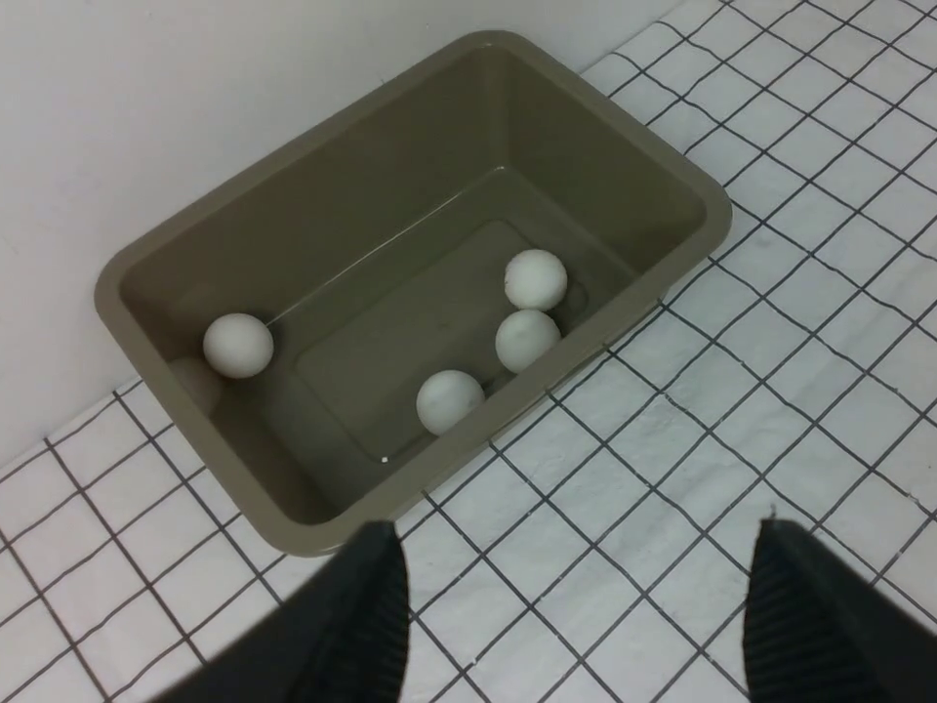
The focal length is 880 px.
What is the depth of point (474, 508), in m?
0.504
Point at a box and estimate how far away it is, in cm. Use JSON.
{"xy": [367, 156], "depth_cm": 55.3}
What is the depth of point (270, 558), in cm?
49.8
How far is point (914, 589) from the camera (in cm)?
46.4
